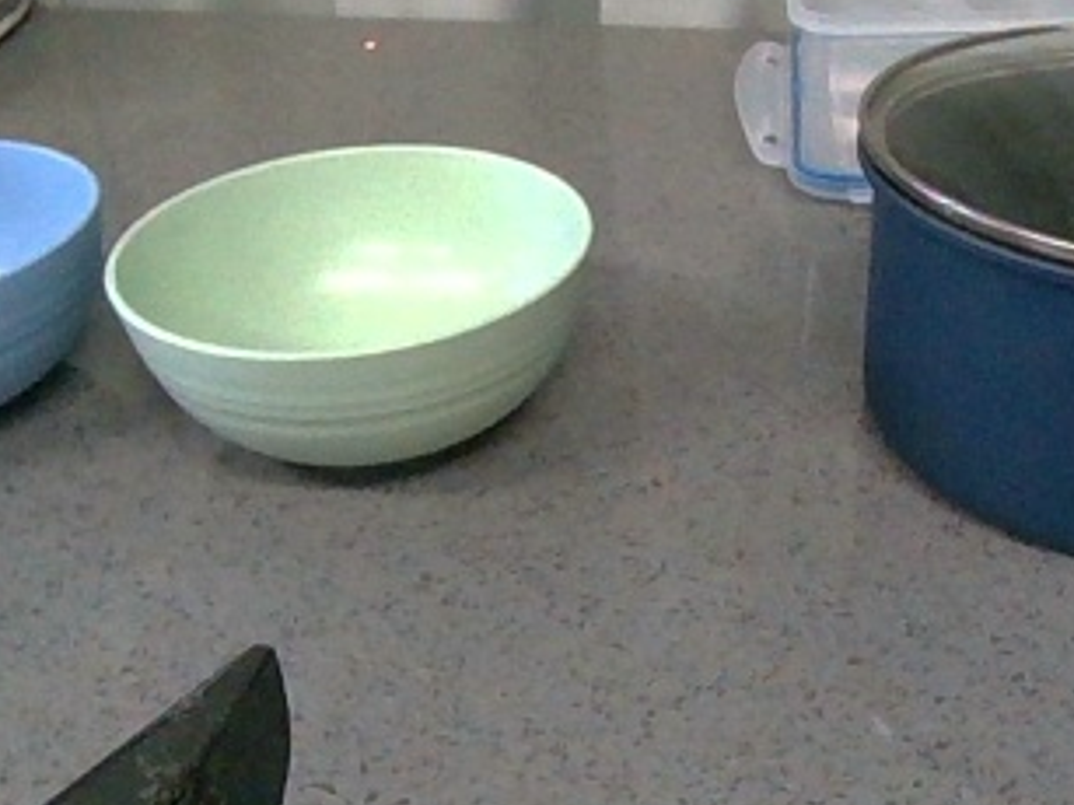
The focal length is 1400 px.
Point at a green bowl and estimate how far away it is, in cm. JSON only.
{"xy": [348, 306], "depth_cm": 44.1}
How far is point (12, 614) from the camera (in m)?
0.339
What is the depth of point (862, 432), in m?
0.406
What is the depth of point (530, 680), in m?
0.319
